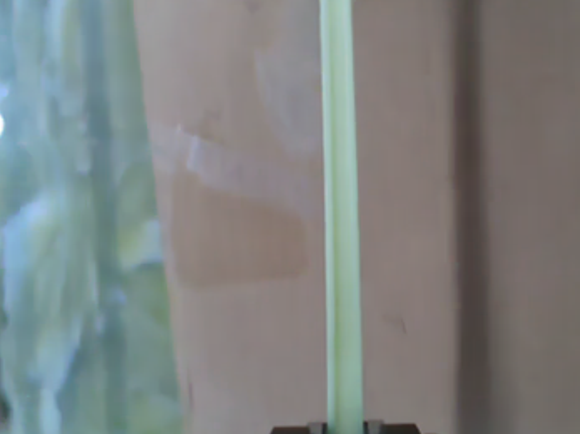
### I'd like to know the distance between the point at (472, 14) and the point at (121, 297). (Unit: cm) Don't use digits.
Twenty-one centimetres.

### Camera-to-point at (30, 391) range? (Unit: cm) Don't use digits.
Thirty-seven centimetres.

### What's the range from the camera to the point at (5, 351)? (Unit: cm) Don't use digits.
Thirty-seven centimetres.

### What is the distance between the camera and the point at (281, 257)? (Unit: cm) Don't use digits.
Thirty-five centimetres.

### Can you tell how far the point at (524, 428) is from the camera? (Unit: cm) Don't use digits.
Thirty-five centimetres.

